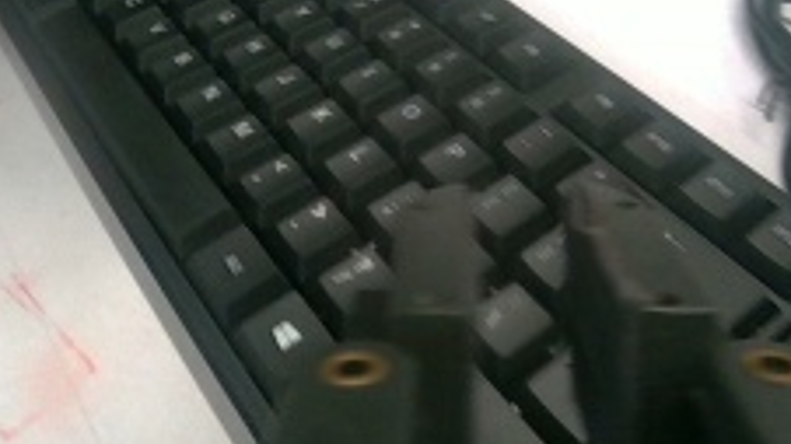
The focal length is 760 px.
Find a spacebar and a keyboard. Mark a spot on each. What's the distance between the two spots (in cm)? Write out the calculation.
Spacebar: pixel (169, 183), depth: about 18.9 cm
Keyboard: pixel (295, 75), depth: about 21.0 cm
Offset across the image: about 4.1 cm
Depth offset = 21.0 - 18.9 = 2.1 cm
Total distance = sqrt(offset across the image^2 + depth offset^2) = sqrt(4.1^2 + 2.1^2) = 4.6 cm
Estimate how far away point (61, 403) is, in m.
0.171
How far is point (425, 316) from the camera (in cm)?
7.9
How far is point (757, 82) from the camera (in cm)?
23.5
